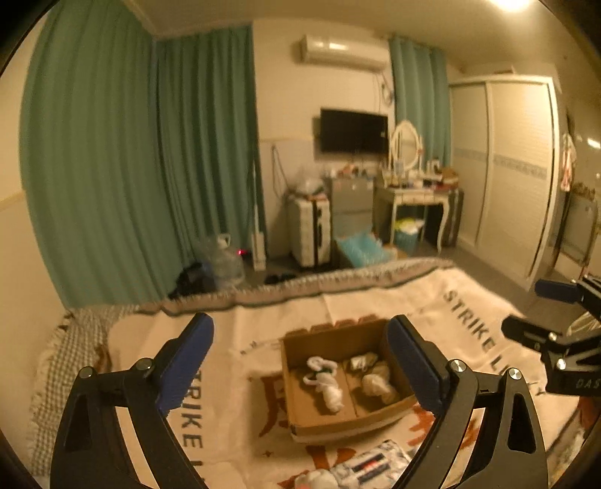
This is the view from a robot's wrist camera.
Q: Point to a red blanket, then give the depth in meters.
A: I can't find the red blanket in this picture.
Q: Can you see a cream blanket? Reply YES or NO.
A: YES
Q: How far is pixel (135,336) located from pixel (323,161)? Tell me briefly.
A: The direct distance between pixel (135,336) and pixel (323,161) works out to 2.02 m.
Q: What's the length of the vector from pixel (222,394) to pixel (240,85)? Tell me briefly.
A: The actual distance between pixel (222,394) and pixel (240,85) is close to 2.23 m.
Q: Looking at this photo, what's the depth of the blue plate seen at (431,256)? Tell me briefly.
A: I can't tell, because I don't see any blue plate.
